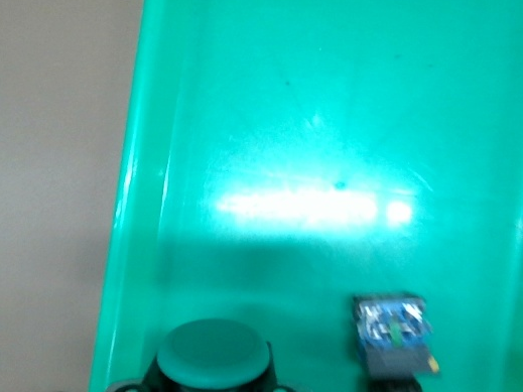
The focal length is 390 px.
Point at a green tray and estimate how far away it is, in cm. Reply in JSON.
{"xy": [338, 139], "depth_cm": 23.3}
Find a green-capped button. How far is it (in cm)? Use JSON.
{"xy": [213, 354], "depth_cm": 12.9}
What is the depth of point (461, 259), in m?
0.23
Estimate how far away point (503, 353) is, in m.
0.22
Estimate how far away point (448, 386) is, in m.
0.23
